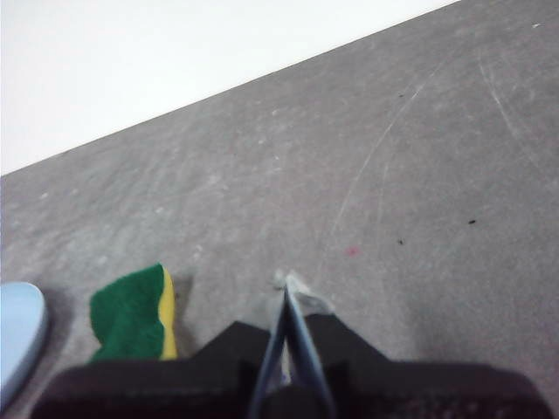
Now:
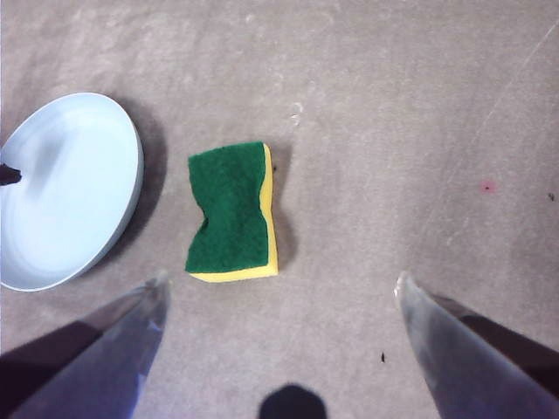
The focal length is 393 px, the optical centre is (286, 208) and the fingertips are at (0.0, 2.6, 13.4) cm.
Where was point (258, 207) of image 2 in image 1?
[155, 315]
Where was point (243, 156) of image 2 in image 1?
[142, 277]
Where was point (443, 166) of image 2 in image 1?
[317, 249]
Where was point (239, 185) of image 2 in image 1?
[137, 300]
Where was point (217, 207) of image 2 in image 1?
[114, 325]
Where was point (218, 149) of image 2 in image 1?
[119, 279]
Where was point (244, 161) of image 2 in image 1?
[143, 281]
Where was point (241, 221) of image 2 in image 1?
[136, 326]
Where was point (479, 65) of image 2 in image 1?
[327, 188]
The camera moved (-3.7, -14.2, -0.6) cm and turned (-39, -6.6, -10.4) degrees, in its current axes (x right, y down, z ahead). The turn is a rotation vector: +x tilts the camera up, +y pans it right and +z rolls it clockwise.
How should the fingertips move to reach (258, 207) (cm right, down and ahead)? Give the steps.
Same point in image 1: (155, 315)
Lens distortion: small
With the camera's turn undone = (155, 315) rotated by (39, 6.6, 10.4) degrees = (206, 14)
Parallax in y = 14 - 207 = -193 px
Pixels from centre = 14 - 208 = -194 px
Depth = (focal length * move down - pixels from centre * move ahead) / parallax = (393 * (-14.2) - (-194) * (-0.6)) / (-193) = (-5580.6 - 116.4) / (-193) = -5697 / (-193) = 29.5 cm
Right of the camera = (x - centre x) * depth / focal length = (258 - 286) * 29.5 / 393 = -2.1 cm
Down from the camera = (y - centre y) * depth / focal length = (207 - 208) * 29.5 / 393 = -0.1 cm
From the fingertips = (right, down, depth) - fingertips = (-2.1, -0.1, 29.5) - (0.0, 2.6, 13.4) = (-2.1, -2.7, 16.1) cm
Between the fingers? no
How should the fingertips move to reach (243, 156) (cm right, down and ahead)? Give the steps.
Same point in image 1: (142, 277)
Lens distortion: small
With the camera's turn undone = (142, 277) rotated by (39, 6.6, 10.4) degrees = (192, -34)
Parallax in y = -34 - 156 = -190 px
Pixels from centre = -34 - 208 = -242 px
Depth = (focal length * move down - pixels from centre * move ahead) / parallax = (393 * (-14.2) - (-242) * (-0.6)) / (-190) = (-5580.6 - 145.2) / (-190) = -5725.8 / (-190) = 30.1 cm
Right of the camera = (x - centre x) * depth / focal length = (243 - 286) * 30.1 / 393 = -3.3 cm
Down from the camera = (y - centre y) * depth / focal length = (156 - 208) * 30.1 / 393 = -4.0 cm
From the fingertips = (right, down, depth) - fingertips = (-3.3, -4.0, 30.1) - (0.0, 2.6, 13.4) = (-3.3, -6.6, 16.7) cm
Between the fingers? no
